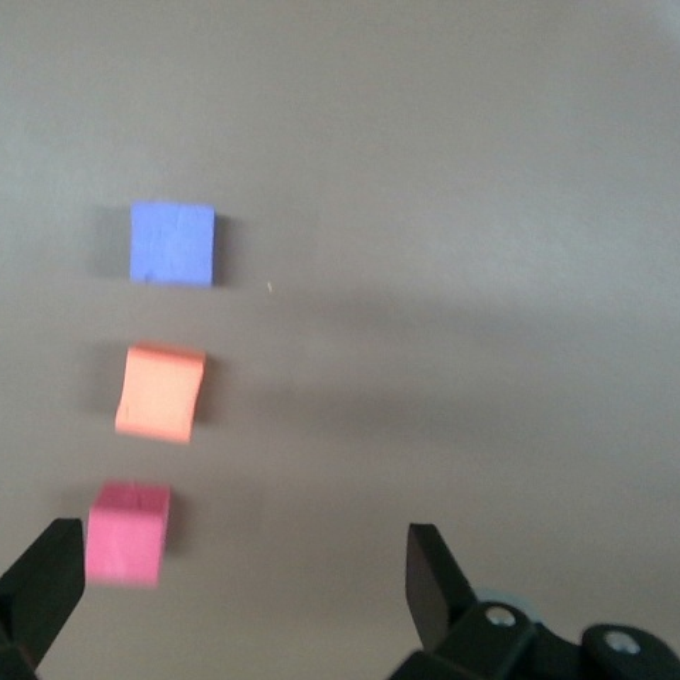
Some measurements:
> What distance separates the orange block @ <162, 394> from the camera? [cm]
Approx. 45.5 cm
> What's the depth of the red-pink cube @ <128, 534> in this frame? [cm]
Approx. 44.7 cm
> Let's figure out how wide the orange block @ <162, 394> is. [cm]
Approx. 6.2 cm
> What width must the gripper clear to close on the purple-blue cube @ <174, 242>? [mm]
Approx. 63 mm
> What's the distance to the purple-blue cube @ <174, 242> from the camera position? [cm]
Approx. 41.7 cm
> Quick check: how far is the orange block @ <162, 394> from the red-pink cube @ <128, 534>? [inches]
Approx. 4.6 in
